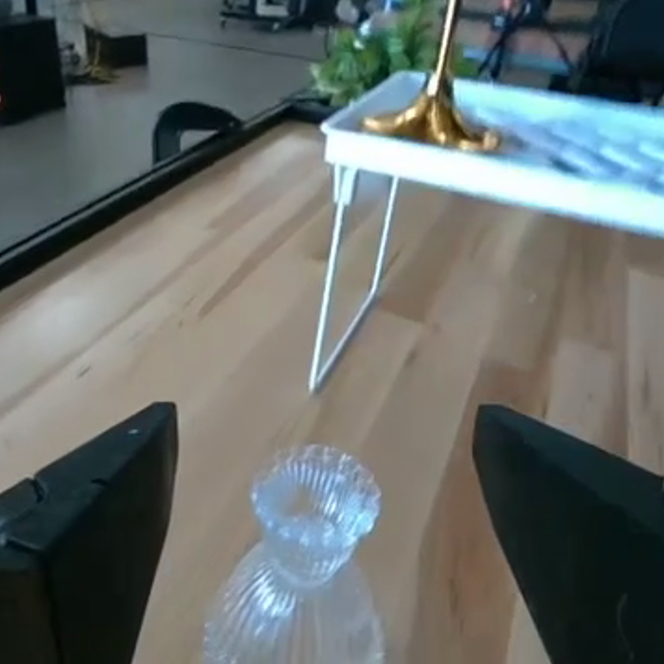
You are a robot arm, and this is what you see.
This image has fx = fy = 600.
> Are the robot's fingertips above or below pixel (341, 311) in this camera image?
below
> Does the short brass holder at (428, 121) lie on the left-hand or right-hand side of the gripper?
right
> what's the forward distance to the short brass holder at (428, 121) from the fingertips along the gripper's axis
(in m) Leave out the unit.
0.193
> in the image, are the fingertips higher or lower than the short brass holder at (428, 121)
lower
